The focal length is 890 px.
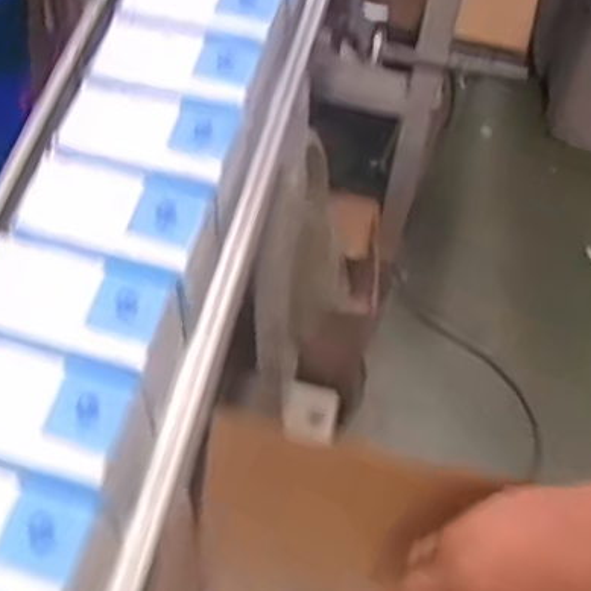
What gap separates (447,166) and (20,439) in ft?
4.349

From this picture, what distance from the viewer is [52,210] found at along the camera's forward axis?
0.563m

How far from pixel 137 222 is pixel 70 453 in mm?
150

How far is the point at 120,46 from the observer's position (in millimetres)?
636

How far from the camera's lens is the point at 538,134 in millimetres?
1787

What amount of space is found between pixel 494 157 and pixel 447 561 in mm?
1334

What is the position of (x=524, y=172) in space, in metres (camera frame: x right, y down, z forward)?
(0.439, -0.242, 1.746)

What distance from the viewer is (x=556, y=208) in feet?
5.703

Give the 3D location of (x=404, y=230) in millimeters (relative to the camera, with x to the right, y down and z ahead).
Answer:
(193, -121, 1617)

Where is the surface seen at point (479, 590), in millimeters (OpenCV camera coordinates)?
(91, 147, 483)

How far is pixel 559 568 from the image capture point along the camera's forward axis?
46.0 centimetres

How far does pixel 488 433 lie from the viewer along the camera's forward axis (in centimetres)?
152.0

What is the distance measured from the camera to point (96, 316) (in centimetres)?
53.0

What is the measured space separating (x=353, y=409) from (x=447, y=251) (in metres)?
0.372

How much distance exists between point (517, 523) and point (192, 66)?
0.367 meters

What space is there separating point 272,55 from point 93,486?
1.097 feet

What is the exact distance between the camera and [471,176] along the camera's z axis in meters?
1.716

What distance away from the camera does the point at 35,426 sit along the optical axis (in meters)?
0.498
